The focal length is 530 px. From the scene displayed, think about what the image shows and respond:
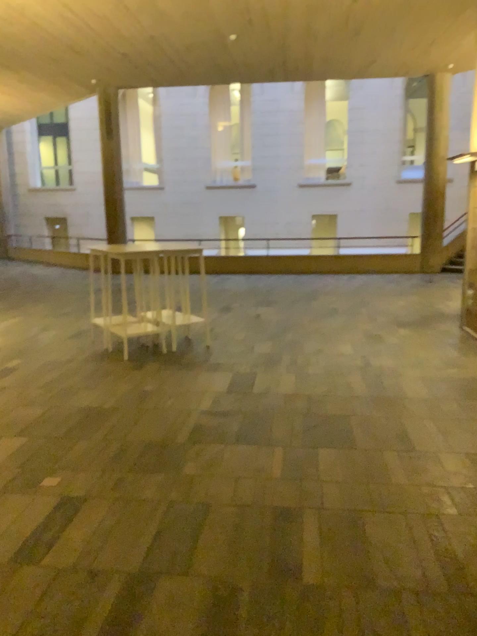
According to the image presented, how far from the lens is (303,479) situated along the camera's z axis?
312 cm

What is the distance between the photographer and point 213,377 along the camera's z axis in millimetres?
4836

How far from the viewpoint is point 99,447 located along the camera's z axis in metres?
3.57

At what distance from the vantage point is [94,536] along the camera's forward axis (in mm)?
2572

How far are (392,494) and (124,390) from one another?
2.51 metres

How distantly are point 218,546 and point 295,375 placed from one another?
8.25 feet

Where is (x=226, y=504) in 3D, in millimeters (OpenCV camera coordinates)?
(-61, 1041, 2861)

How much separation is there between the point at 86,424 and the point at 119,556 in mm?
1652

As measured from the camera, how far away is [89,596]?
85.8 inches

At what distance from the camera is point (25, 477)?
3.18m

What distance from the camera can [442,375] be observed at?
4.85 meters

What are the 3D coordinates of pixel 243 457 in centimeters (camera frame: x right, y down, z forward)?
(4, 94, 343)

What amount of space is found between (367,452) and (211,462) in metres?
1.02

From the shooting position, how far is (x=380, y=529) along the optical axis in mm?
2611

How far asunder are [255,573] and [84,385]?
2.86 metres

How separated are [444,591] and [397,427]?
5.55 ft

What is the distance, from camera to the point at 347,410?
13.6 ft

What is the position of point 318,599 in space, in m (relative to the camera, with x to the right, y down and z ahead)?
(0.32, 1.16, 2.14)
